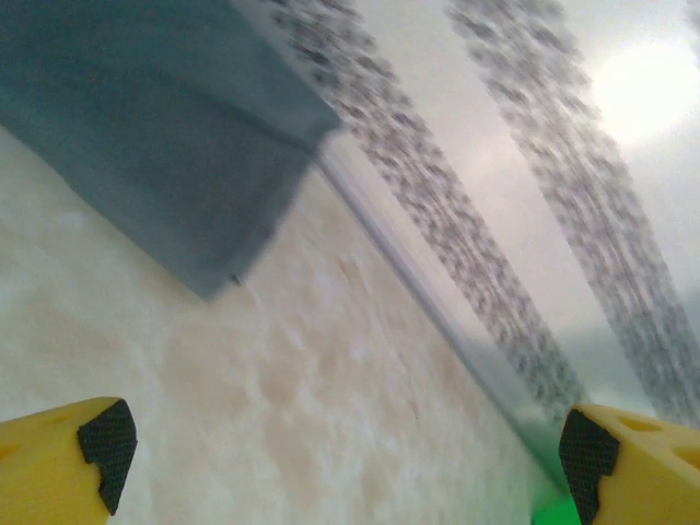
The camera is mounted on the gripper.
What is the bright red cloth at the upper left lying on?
The cloth is dark grey-blue, not red.
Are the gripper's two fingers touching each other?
No, there is a wide gap between them.
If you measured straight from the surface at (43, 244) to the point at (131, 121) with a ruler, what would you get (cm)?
8.5
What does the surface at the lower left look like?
Mottled cream and tan, like marble
